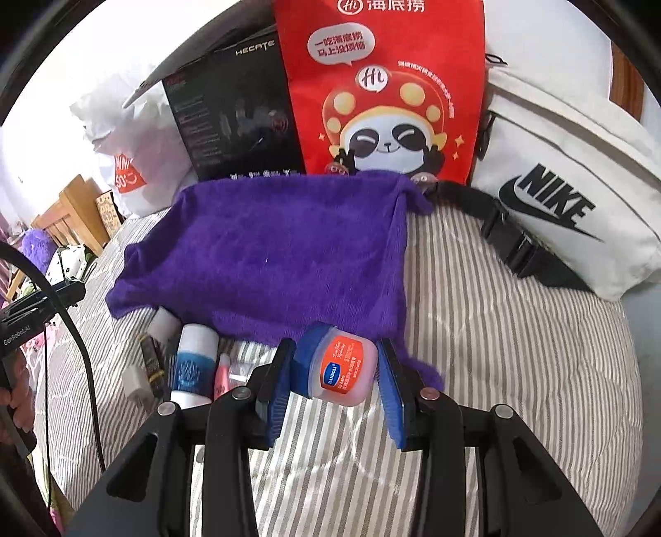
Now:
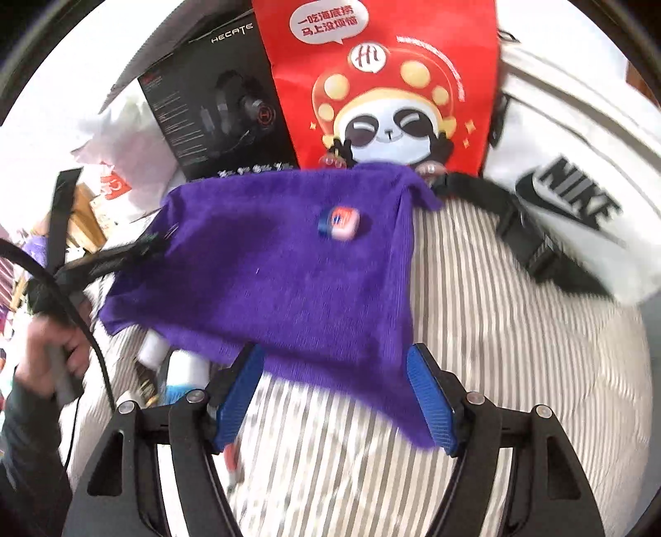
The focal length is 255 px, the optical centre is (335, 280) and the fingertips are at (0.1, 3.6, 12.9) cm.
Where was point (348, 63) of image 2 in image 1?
[355, 82]
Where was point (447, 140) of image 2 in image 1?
[438, 152]
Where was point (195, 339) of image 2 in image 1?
[207, 316]
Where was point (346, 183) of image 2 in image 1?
[349, 186]
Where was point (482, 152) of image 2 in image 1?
[470, 163]
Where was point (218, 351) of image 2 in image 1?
[228, 326]
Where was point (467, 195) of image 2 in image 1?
[455, 201]
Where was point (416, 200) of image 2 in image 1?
[410, 203]
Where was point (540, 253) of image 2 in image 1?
[519, 246]
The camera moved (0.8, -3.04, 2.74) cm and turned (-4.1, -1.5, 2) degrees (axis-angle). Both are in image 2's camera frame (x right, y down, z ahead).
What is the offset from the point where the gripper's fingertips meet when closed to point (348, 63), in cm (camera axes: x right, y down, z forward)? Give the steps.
Same point in image 1: (355, 82)
Lens distortion: too large to triangulate
Depth ≈ 17.8 cm
Right of the camera ≈ 1.2 cm
Down from the camera ≈ -21.0 cm
Offset = (right, down, depth) - fingertips = (1.2, -21.0, 17.8) - (0.1, 3.6, 12.9) = (1.1, -24.6, 4.9) cm
Between the fingers? no
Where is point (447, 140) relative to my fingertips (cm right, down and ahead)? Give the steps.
Same point in image 1: (438, 152)
Lens distortion: too large to triangulate
Depth ≈ 22.6 cm
Right of the camera ≈ 12.1 cm
Down from the camera ≈ -15.3 cm
Offset = (right, down, depth) - fingertips = (12.1, -15.3, 22.6) - (0.1, 3.6, 12.9) = (12.0, -18.9, 9.7) cm
Between the fingers? no
